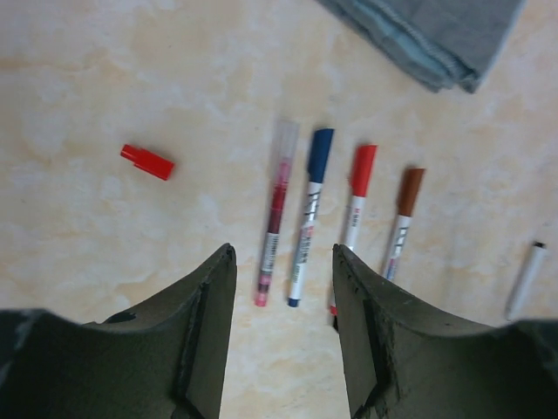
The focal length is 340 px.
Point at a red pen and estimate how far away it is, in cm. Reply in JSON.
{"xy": [288, 130], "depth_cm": 25.4}
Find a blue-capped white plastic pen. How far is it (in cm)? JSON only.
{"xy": [323, 135], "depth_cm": 25.4}
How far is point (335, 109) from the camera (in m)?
0.263
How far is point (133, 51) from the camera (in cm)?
22.1
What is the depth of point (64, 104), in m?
0.215
